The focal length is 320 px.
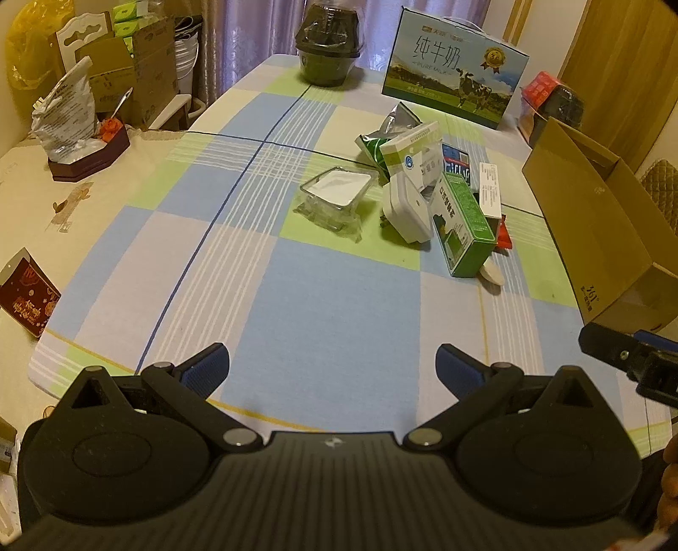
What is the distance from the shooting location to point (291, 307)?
26.7 centimetres

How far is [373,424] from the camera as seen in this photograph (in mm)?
215

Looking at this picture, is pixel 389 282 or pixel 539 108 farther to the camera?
pixel 539 108

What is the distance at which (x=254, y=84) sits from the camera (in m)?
0.535

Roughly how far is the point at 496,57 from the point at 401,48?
0.642ft

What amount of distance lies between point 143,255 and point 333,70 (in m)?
0.489

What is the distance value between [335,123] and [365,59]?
115.8 cm

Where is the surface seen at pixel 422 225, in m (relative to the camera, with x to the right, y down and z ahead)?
(0.089, -0.045, 0.307)

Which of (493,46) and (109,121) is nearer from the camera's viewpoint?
(493,46)

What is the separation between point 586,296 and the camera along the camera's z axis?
1.013 feet

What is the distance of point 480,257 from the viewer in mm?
294

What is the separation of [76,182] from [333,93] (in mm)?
784

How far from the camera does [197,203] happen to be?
0.326m

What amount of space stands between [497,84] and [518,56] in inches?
3.33

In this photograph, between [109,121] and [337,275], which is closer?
[337,275]

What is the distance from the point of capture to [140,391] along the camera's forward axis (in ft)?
0.257

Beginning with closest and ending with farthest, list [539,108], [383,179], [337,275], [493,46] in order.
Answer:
[337,275]
[383,179]
[493,46]
[539,108]

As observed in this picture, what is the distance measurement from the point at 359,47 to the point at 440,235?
0.440m

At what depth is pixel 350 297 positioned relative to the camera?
28.2cm

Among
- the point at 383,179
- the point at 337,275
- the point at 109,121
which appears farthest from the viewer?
the point at 109,121

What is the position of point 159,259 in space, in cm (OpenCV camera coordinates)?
(-16.7, -1.0, 27.3)

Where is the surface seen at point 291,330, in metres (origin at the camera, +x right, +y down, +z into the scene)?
(-0.034, 0.049, 0.253)

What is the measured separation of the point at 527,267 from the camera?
0.349 m
